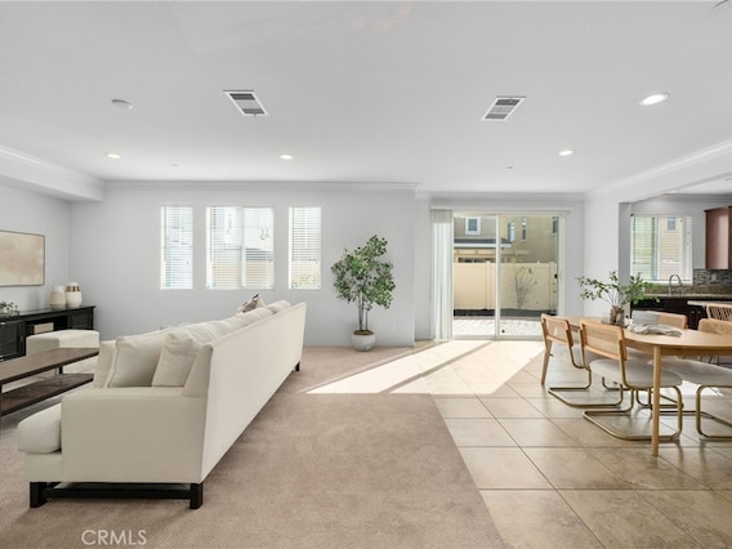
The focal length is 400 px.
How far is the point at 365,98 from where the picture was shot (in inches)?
130

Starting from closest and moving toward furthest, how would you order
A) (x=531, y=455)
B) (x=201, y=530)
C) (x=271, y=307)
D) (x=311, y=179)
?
(x=201, y=530), (x=531, y=455), (x=271, y=307), (x=311, y=179)

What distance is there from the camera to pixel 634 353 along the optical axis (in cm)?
387

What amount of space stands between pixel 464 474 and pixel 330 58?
281 centimetres

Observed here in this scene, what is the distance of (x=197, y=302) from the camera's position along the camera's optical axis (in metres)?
6.68

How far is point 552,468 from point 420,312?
15.6ft

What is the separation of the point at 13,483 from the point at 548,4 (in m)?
3.99

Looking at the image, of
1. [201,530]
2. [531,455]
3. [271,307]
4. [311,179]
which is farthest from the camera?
[311,179]

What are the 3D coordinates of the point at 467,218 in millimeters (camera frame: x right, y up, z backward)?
(1920, 1062, -7631)

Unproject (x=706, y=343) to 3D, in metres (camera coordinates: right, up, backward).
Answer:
(2.47, -0.50, -2.90)

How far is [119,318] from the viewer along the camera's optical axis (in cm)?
668

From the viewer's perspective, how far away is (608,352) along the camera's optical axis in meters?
3.27

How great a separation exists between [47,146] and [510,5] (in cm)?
514

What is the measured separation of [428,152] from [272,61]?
249 centimetres

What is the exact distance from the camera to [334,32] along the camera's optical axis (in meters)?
2.39

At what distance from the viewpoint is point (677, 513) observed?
2.11 metres

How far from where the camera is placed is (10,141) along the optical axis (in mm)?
4521

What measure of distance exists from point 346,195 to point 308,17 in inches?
176

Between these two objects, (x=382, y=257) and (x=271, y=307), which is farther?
(x=382, y=257)

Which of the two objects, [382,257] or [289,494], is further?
[382,257]

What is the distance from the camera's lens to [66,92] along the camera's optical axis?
3259 mm

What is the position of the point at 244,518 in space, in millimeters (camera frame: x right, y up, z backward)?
(-618, -1241, -2063)
